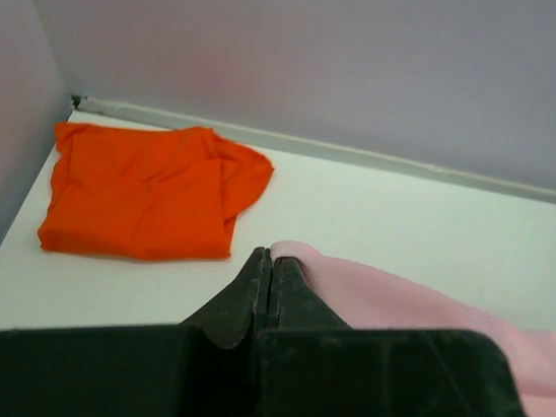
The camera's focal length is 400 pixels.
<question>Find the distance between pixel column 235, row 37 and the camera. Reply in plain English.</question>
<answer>The distance between the lens and pixel column 235, row 37 is 52.8 cm.</answer>
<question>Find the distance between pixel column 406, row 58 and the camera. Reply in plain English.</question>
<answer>The distance between the lens and pixel column 406, row 58 is 52.0 cm.</answer>
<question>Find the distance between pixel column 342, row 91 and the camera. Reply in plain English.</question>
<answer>The distance between the lens and pixel column 342, row 91 is 57.9 cm.</answer>
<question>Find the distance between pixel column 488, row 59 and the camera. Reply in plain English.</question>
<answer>The distance between the lens and pixel column 488, row 59 is 50.5 cm.</answer>
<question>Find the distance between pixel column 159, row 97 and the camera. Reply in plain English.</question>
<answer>The distance between the lens and pixel column 159, row 97 is 63.6 cm.</answer>
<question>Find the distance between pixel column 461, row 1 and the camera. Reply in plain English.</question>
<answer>The distance between the lens and pixel column 461, row 1 is 44.9 cm.</answer>
